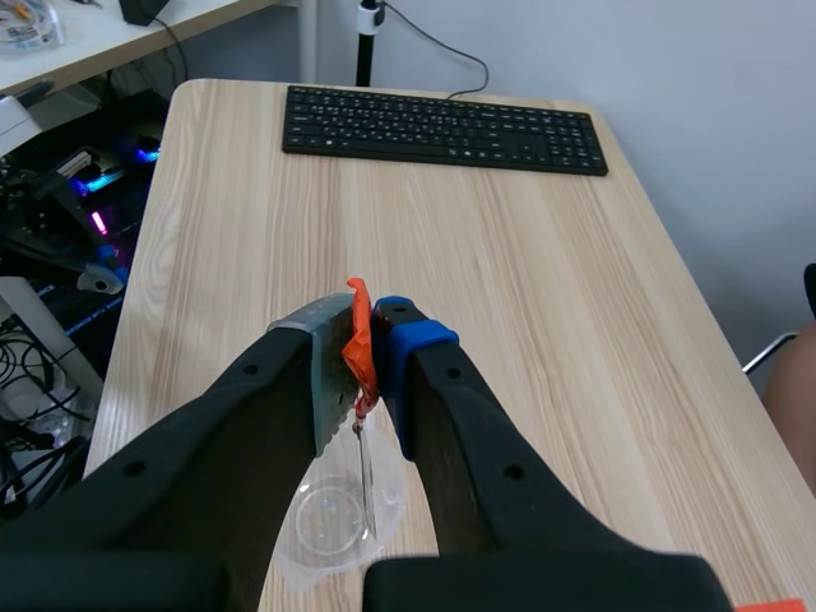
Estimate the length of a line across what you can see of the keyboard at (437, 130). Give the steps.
True size ≈ 41.1 cm
Edges: (284, 118), (598, 144)
Size in pixels = √((598 − 284)² + (144 − 118)²) = 315 px
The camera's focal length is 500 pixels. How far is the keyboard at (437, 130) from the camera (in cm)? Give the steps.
Depth = focal length × true size ÷ size in pixels = 500 × 41.1 ÷ 315 = 65.2 cm
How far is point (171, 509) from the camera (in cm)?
6.1
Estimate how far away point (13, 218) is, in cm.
34.0
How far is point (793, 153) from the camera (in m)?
0.63
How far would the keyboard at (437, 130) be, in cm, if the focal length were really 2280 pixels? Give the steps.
Depth = focal length × true size ÷ size in pixels = 2280 × 41.1 ÷ 315 = 297.5 cm
